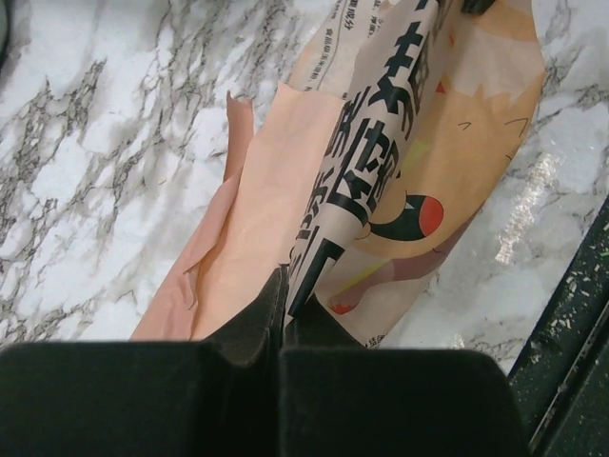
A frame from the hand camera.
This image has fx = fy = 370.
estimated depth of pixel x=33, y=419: 3.0 centimetres
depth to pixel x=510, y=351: 22.7 centimetres
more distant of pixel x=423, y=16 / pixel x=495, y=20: pixel x=495, y=20
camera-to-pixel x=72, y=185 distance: 30.0 centimetres
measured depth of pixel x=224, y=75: 28.5 centimetres
